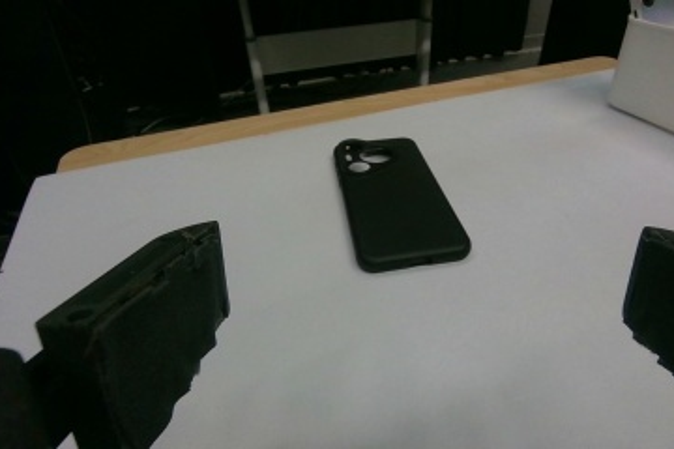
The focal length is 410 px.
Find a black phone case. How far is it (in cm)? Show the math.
Pixel: (397, 202)
Endpoints: (347, 212), (442, 191)
Span in pixels = √((442 - 347)² + (212 - 191)²) = 97 px
Real span ≈ 7.6 cm
Depth = focal length × real span / span in pixels = 410 × 7.6 / 97 = 32.1 cm
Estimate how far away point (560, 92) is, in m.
0.506
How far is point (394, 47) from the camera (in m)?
1.811
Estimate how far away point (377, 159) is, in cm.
36.5
